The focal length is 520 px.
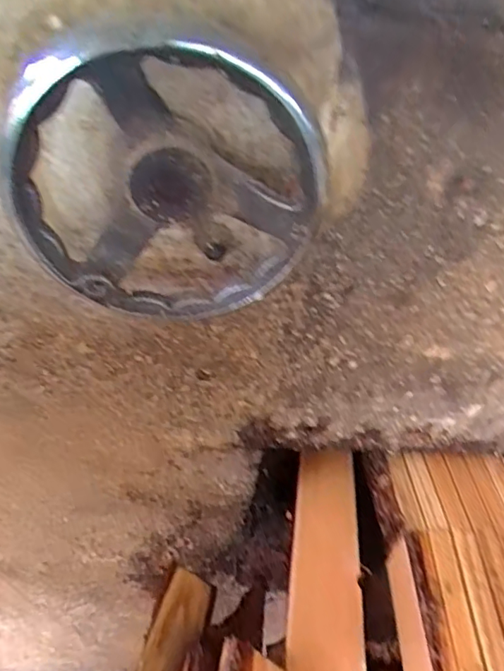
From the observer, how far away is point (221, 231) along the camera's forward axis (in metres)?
0.34

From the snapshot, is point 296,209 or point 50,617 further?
point 50,617

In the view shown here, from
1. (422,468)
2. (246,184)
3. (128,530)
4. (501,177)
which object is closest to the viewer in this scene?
(246,184)

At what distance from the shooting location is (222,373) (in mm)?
445

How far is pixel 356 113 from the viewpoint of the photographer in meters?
0.30

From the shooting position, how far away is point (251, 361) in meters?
0.44

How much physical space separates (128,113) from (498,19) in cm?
19.8

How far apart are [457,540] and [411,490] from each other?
0.06 metres

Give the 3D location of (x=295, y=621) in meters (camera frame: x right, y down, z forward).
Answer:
(0.040, 0.264, 0.481)

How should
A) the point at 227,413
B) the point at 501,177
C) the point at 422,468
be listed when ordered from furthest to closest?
1. the point at 422,468
2. the point at 227,413
3. the point at 501,177

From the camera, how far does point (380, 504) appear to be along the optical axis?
1.771 feet

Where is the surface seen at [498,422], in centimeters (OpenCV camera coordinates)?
(24.0, 8.5, 51.4)

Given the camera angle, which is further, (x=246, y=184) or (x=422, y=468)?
(x=422, y=468)

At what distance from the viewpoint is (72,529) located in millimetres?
596

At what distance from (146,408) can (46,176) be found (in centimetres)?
22.6

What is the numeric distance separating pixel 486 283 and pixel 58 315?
0.32 m

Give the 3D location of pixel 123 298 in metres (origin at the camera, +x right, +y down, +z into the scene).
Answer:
(-0.077, -0.022, 0.315)

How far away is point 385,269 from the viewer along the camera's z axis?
37.6 cm

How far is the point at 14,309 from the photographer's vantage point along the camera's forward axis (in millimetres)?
382

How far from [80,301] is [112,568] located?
445mm

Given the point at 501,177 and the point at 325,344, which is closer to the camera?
the point at 501,177

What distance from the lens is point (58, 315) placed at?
38.9cm
